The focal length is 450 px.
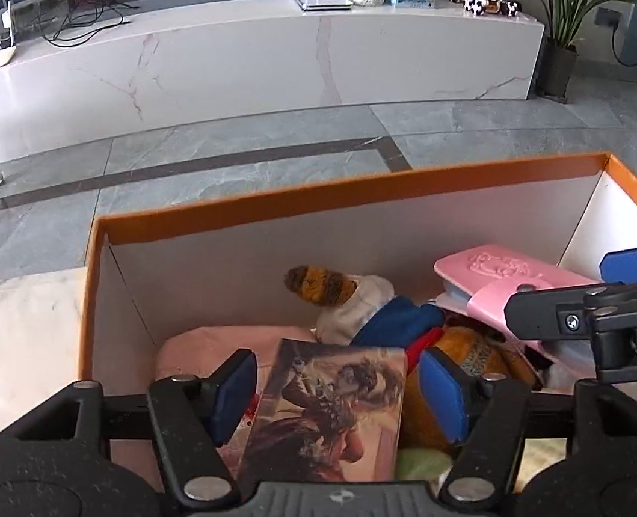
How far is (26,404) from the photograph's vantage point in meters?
0.233

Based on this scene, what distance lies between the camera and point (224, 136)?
120.5cm

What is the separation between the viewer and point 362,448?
0.159 metres

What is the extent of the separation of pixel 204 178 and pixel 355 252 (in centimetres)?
90.9

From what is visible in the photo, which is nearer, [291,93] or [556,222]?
[556,222]

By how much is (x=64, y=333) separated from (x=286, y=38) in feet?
3.560

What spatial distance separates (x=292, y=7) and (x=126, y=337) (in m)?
1.226

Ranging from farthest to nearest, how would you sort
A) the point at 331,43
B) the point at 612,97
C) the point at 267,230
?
1. the point at 612,97
2. the point at 331,43
3. the point at 267,230

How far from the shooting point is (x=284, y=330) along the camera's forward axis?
23.2cm

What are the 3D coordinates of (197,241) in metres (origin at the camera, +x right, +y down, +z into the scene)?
(-0.055, -0.008, 0.199)

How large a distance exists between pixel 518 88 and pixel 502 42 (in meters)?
0.205

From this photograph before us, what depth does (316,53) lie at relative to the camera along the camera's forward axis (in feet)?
3.890

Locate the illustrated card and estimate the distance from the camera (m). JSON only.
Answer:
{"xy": [327, 415], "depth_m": 0.169}

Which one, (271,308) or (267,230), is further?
(271,308)

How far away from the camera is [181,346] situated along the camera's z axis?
0.225 meters

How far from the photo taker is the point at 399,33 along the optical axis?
3.888 ft

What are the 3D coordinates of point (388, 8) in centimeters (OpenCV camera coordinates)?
(20.0, -74.5, 117.7)

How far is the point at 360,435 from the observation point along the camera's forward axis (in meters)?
0.163
